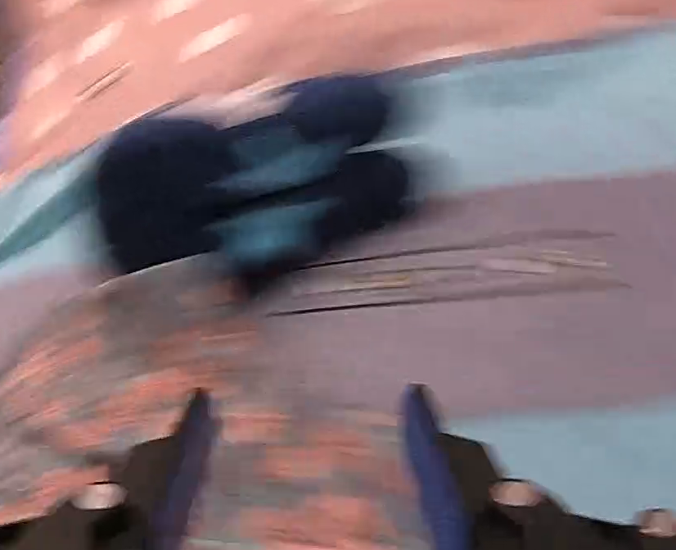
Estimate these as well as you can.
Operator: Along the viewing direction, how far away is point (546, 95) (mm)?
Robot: 425 millimetres.
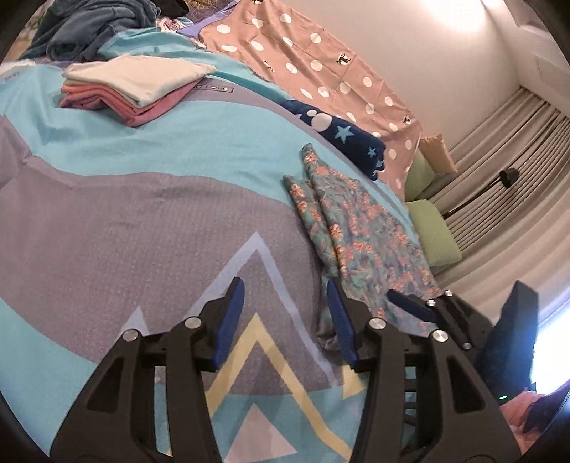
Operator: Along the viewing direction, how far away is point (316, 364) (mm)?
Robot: 131 millimetres.
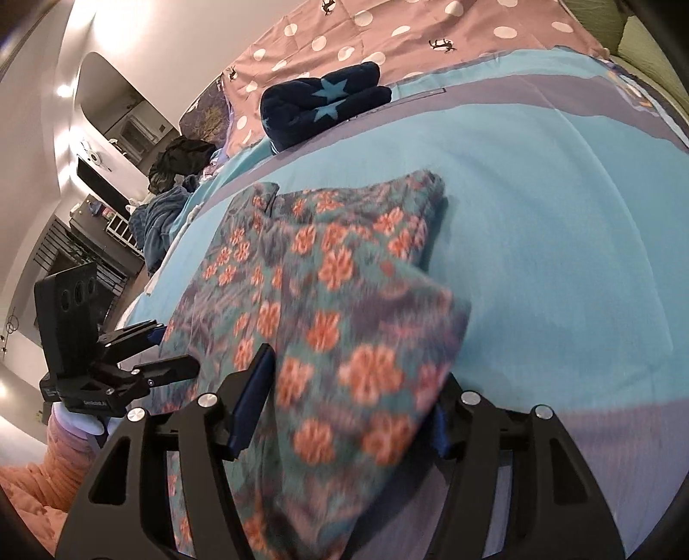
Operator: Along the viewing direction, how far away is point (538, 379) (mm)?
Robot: 74 millimetres.
